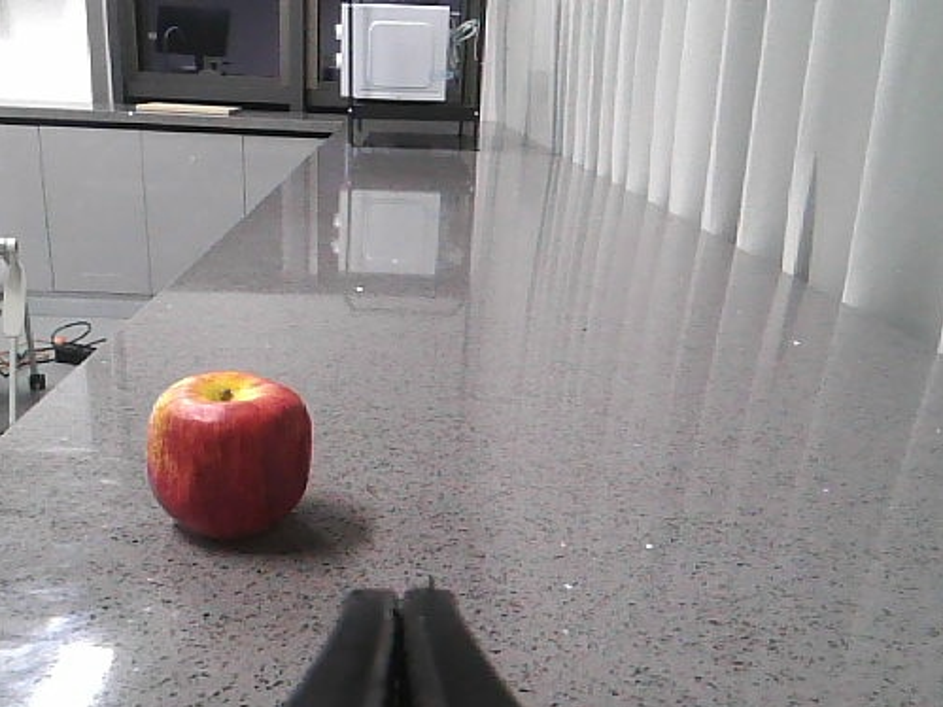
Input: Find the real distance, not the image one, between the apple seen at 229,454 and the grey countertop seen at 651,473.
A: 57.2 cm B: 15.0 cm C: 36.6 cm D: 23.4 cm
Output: D: 23.4 cm
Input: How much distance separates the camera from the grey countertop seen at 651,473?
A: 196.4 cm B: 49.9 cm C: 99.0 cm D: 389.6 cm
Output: B: 49.9 cm
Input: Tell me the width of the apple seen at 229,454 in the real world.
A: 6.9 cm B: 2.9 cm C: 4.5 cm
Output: A: 6.9 cm
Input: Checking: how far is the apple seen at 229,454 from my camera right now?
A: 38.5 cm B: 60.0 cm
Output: A: 38.5 cm
